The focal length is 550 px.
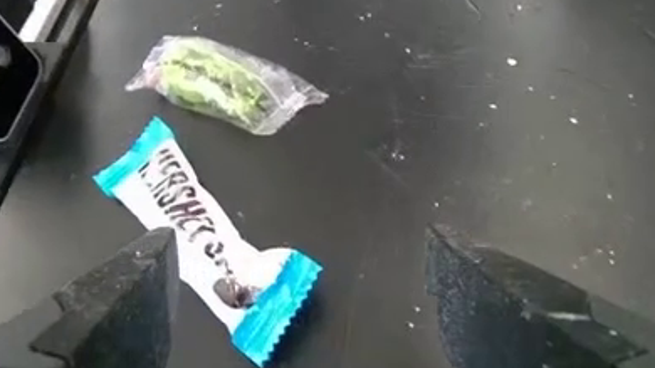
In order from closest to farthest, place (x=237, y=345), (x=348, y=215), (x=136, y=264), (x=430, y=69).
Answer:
(x=136, y=264) < (x=237, y=345) < (x=348, y=215) < (x=430, y=69)

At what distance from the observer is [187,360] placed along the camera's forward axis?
167 millimetres

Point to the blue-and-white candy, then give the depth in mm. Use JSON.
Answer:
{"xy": [205, 239], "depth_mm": 171}

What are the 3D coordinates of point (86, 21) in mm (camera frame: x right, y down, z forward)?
(-114, -77, 241)

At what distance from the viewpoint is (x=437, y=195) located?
186 mm

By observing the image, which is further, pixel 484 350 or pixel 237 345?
pixel 237 345

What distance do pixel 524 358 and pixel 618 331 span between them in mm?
12

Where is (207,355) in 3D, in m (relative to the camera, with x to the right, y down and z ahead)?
(-0.038, 0.053, 0.167)

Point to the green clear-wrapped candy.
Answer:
[222,79]

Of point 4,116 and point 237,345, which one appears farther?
point 4,116

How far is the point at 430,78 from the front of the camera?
208 mm

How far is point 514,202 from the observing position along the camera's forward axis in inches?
7.20

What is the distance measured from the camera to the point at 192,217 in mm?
174

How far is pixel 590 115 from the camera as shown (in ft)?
0.641

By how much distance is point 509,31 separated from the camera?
214mm

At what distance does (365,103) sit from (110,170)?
0.323 ft

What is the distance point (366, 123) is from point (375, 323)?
72 millimetres

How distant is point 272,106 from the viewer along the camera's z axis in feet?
0.660
